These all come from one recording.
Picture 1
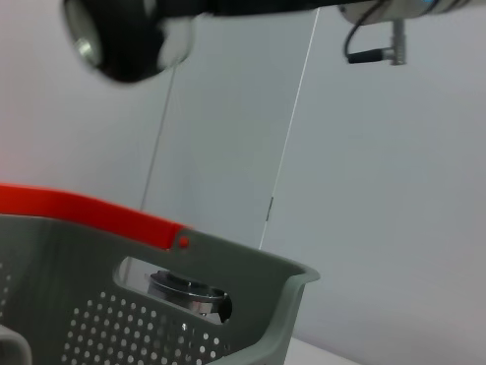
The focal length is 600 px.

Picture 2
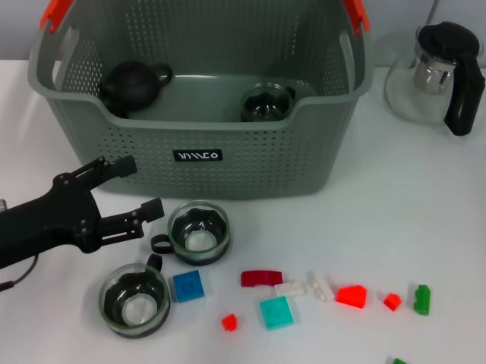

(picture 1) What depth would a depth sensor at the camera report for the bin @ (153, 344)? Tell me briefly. Roughly 47.5 centimetres.
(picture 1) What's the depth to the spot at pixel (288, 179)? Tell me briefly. 102.2 centimetres from the camera.
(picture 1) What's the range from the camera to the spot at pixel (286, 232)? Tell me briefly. Estimated at 101.6 centimetres.
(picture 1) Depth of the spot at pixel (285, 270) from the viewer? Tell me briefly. 42.6 centimetres from the camera.
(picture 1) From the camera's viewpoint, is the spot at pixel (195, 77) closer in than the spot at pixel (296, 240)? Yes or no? yes
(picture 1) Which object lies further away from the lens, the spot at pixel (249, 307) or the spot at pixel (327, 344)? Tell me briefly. Farther: the spot at pixel (327, 344)
